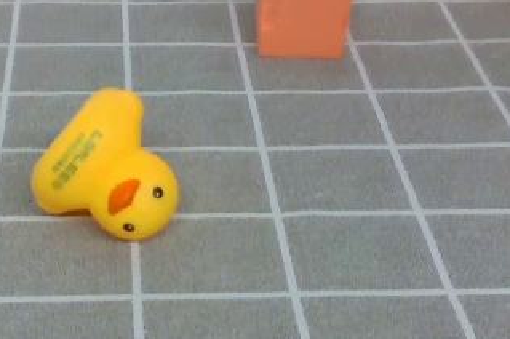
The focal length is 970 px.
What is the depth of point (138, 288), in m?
0.304
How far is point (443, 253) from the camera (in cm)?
31.8
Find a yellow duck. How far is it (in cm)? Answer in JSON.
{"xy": [96, 168], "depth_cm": 30.7}
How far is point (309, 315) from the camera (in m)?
0.295
